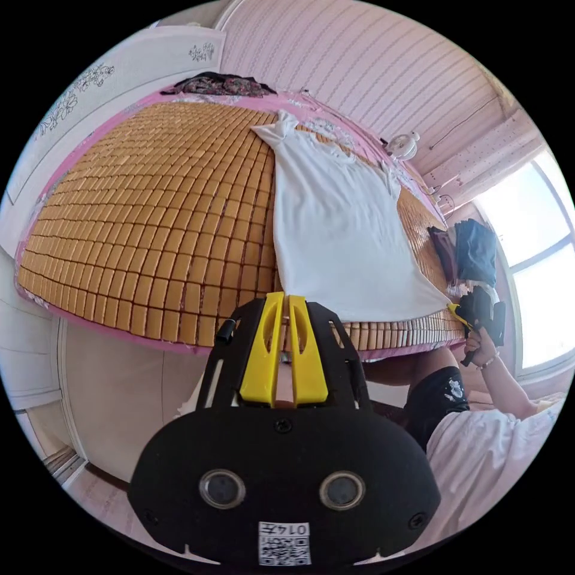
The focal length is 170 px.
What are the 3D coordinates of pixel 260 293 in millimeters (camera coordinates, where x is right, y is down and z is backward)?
(-38, 1, -226)

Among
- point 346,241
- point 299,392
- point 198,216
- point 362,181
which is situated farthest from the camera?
point 362,181

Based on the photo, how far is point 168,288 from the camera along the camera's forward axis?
0.599 ft

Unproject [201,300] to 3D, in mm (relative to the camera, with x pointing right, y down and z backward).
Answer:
(-110, 9, -197)

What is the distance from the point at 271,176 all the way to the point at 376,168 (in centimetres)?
61.6

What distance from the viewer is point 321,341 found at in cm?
8.4

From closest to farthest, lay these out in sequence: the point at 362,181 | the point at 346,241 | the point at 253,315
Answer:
1. the point at 253,315
2. the point at 346,241
3. the point at 362,181

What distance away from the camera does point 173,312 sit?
0.589ft

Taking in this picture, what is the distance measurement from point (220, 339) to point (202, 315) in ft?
0.44

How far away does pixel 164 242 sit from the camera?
0.635ft

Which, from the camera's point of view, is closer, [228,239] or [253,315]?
[253,315]

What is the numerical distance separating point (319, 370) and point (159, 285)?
0.702 ft

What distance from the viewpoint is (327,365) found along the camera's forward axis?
0.07 meters

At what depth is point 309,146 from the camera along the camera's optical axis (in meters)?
0.39

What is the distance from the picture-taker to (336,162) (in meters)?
0.42

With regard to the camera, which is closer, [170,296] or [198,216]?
[170,296]

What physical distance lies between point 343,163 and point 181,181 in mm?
486

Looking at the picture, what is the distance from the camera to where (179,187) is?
220 millimetres

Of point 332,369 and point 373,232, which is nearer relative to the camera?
point 332,369

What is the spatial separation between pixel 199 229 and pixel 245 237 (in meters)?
0.07

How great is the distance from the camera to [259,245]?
0.25 m

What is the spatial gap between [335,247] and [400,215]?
1.387 ft

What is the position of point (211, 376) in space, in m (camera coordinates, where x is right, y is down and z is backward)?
(-0.034, 0.037, -0.065)
